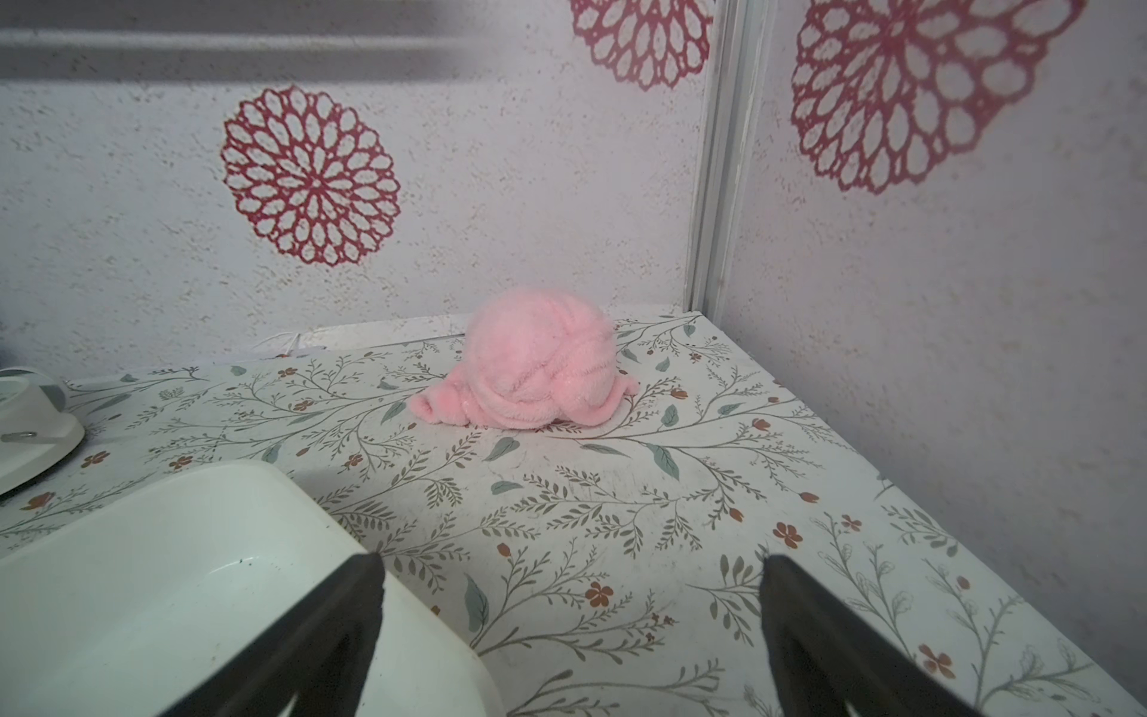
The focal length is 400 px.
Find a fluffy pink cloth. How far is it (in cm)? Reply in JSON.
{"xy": [535, 371], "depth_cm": 29.9}
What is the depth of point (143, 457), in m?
0.326
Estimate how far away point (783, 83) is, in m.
0.399
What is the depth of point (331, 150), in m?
0.428
